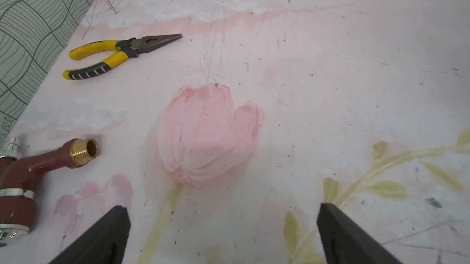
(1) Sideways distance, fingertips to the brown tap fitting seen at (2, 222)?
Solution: left: 17.7 cm
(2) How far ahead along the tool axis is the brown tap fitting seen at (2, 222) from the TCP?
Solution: 4.0 cm
